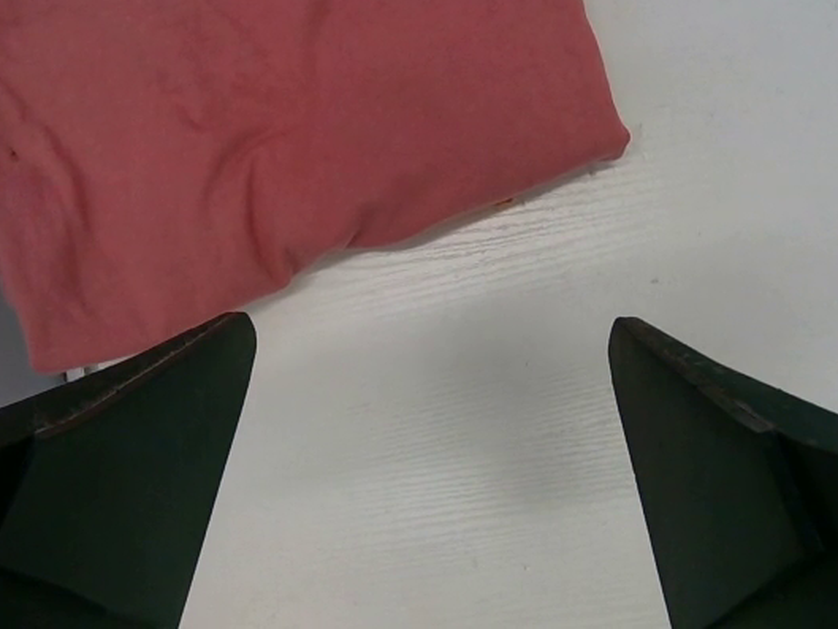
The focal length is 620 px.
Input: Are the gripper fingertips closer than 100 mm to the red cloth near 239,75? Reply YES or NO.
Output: NO
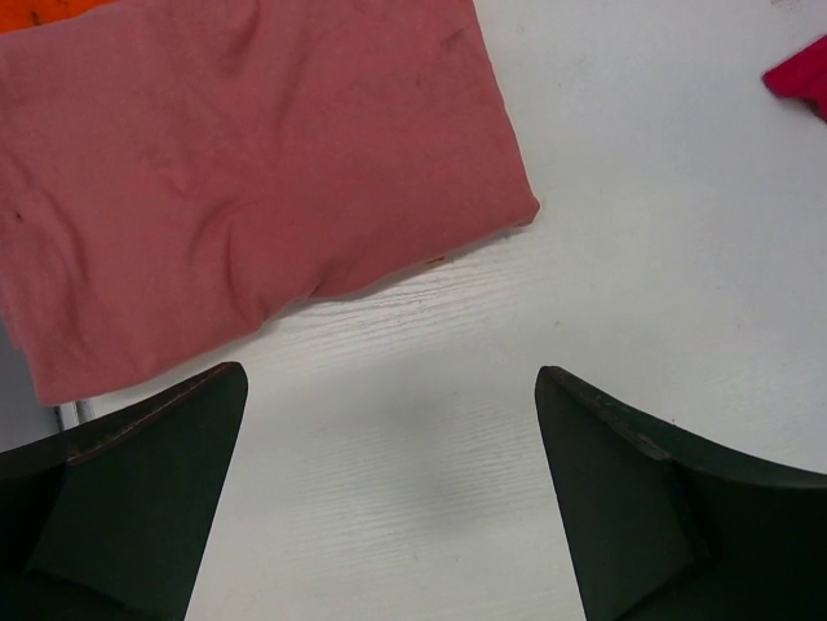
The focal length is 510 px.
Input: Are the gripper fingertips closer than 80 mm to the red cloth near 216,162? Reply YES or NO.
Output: NO
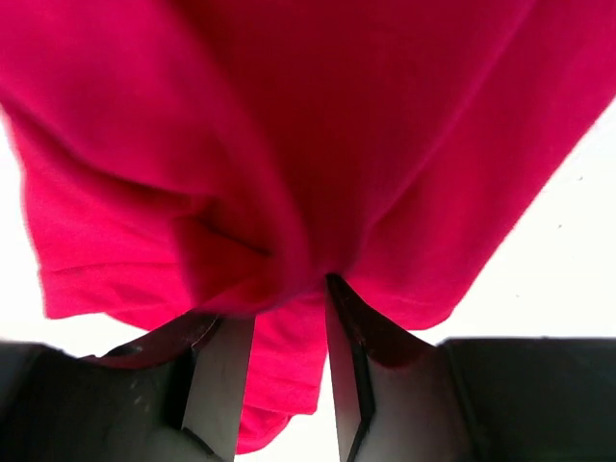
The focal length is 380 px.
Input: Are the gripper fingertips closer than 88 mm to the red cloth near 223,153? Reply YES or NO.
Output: YES
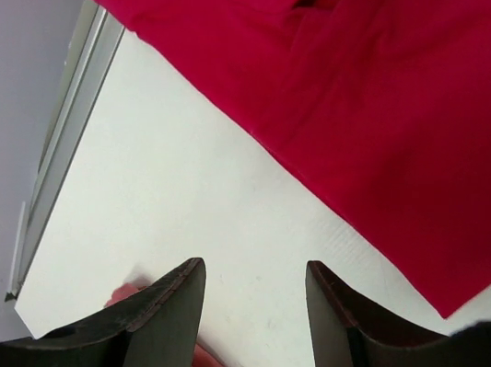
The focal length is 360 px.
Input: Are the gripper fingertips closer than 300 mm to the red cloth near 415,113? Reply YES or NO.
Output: YES
